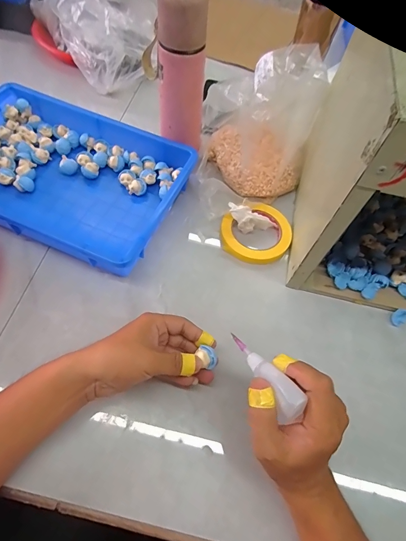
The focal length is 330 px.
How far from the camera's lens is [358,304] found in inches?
18.99

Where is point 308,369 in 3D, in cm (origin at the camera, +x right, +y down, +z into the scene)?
(9.2, 8.6, 28.8)

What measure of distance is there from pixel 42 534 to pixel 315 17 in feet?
2.95

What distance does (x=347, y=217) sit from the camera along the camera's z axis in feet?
1.15

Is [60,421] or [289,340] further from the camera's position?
[289,340]

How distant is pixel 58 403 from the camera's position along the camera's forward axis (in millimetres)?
333

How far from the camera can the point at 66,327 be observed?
0.44 metres

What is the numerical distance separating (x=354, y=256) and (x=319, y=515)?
1.093 ft

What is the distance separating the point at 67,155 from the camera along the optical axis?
0.56m

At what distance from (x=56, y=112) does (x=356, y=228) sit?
542 mm

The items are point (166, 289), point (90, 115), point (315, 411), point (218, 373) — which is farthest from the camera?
point (90, 115)

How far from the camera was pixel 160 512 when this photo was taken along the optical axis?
0.34 metres

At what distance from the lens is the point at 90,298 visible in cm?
46.0

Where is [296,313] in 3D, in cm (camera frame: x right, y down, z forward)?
(13.2, 6.1, 46.5)

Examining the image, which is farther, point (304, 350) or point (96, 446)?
point (304, 350)

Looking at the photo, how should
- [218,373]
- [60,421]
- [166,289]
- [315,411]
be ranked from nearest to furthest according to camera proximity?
[315,411] → [60,421] → [218,373] → [166,289]

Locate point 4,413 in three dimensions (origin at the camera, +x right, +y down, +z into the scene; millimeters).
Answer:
(-190, 137, 318)

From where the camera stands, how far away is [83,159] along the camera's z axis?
54.8 cm

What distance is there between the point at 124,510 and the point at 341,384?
0.29 meters

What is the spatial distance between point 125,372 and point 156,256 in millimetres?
208

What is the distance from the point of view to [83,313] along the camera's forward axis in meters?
0.45

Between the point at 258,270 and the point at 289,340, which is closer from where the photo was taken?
the point at 289,340

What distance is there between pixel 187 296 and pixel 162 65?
12.43 inches
